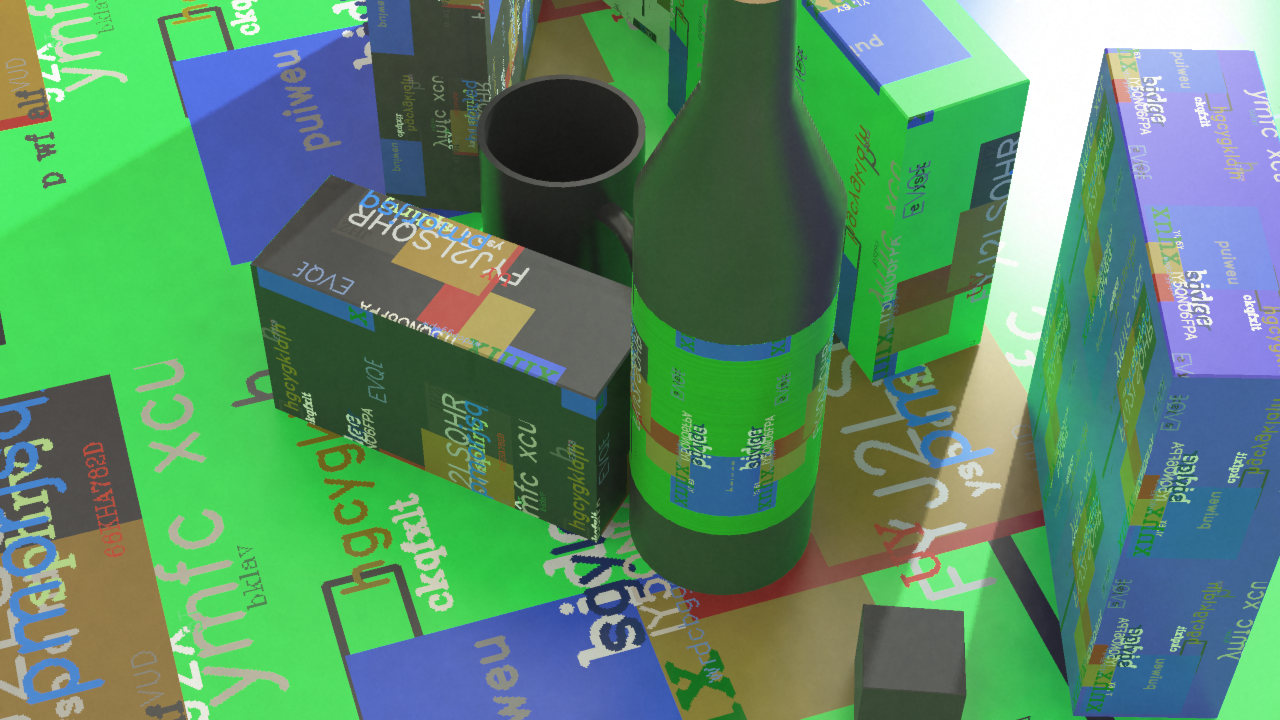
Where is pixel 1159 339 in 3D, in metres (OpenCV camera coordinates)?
(0.171, -0.007, 0.701)

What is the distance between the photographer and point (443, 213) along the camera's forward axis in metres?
1.01

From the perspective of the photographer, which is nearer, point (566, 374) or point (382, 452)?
point (566, 374)

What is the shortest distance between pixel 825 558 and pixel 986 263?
149 millimetres

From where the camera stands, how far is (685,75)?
103.3 cm

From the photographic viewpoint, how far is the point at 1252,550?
2.459 feet

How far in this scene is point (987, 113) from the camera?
85.0 cm

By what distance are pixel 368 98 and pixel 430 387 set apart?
0.26 metres

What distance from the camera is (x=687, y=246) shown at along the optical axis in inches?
28.77

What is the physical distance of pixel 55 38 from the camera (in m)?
1.10

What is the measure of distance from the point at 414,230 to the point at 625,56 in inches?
10.04

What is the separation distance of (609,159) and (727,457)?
0.20 metres

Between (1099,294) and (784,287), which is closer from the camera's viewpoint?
(784,287)

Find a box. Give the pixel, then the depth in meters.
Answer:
(1164,384), 0.694 meters

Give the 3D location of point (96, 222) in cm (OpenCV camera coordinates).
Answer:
(-25.7, -6.5, 100.9)

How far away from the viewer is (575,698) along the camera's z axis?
83.3 centimetres

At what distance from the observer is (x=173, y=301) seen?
3.197 ft

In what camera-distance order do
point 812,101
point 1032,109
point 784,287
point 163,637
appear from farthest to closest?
1. point 1032,109
2. point 812,101
3. point 163,637
4. point 784,287
